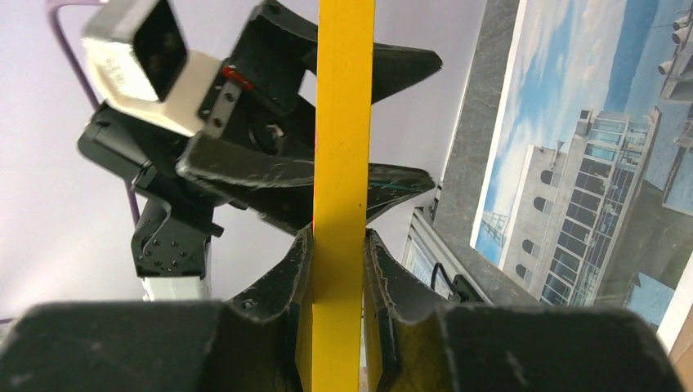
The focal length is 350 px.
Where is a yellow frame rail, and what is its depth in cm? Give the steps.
Location: (347, 131)
Opposite edges: (314, 195), (366, 196)
Size in pixels = sqrt((366 - 314)^2 + (196 - 195)^2) = 52 px
Actual size: about 1.8 cm
Depth = focal length * actual size / size in pixels = 350 * 1.8 / 52 = 12.1 cm
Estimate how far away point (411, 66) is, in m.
0.230
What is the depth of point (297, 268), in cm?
9.9
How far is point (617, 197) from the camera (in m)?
0.348
